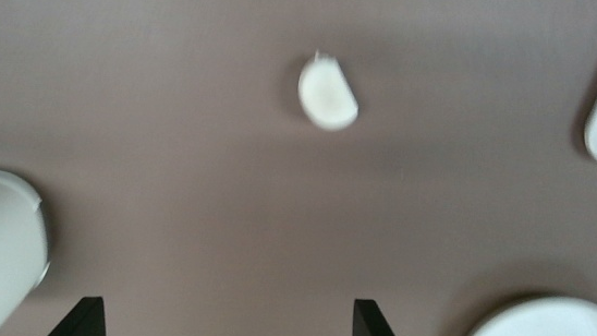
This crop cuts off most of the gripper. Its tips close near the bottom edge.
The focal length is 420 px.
> So is the bun near (328, 95) left of the fingers, or right of them?
Right
> Give the along-axis distance from the fingertip plane to the bun near (328, 95). (in centimetres)
21.9 cm
> Find the gripper-frame vertical offset from the pointing axis to the bun near (328, 95). (in centimetres)
10.4 cm up
